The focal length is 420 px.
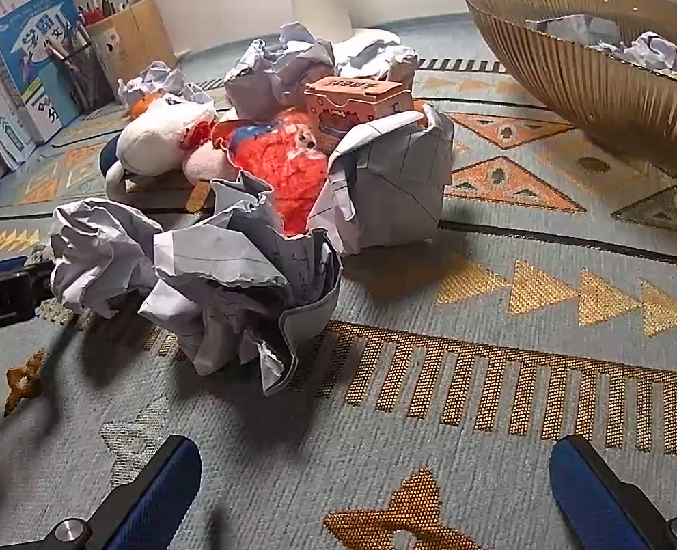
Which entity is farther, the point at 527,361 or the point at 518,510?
the point at 527,361

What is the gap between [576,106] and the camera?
160mm

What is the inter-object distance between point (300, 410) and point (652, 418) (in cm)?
11.5

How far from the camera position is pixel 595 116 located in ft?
0.505

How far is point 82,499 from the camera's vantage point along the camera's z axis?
0.400ft

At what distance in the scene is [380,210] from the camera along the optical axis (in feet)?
0.482

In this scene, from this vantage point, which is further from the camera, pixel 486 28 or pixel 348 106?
pixel 486 28

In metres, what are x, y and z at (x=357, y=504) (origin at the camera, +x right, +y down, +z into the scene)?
(0.005, 0.065, 0.107)

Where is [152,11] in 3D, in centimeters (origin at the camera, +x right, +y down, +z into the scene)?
(-22.6, -31.8, 39.7)

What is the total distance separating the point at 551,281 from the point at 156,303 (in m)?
0.141

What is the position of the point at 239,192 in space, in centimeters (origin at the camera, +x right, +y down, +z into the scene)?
(-3.1, -2.6, 13.0)

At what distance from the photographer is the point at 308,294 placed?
5.08 inches

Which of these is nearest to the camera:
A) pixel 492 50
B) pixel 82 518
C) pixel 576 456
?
pixel 576 456

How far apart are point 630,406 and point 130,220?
0.196 m

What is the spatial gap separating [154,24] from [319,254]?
18.15 inches

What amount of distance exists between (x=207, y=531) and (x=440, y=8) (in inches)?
17.31

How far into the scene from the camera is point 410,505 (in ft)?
0.338

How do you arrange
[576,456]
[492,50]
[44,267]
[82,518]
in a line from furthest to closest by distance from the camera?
[492,50] > [44,267] > [82,518] > [576,456]

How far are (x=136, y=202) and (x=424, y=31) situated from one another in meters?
0.308

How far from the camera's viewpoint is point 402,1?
35.5 cm

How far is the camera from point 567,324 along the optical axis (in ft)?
0.428

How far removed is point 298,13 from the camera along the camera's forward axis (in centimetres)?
33.1

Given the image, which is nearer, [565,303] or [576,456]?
[576,456]
